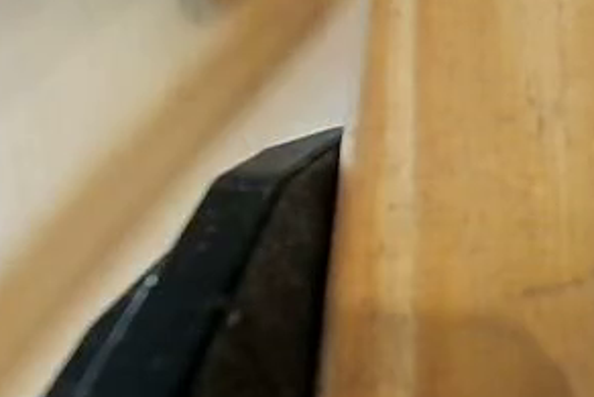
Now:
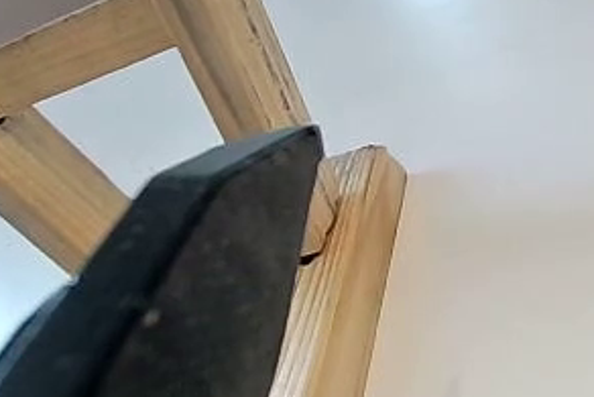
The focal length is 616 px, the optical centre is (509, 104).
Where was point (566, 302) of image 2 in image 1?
hidden
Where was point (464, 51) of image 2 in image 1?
out of view
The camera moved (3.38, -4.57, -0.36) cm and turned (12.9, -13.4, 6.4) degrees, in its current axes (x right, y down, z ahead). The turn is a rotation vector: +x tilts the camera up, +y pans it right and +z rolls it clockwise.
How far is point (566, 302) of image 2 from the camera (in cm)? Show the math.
Match in image 1: hidden, so can't triangulate
Depth ≈ 20.5 cm
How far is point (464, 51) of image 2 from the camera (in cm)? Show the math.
Match in image 1: out of view, so can't triangulate
Depth ≈ 37.6 cm
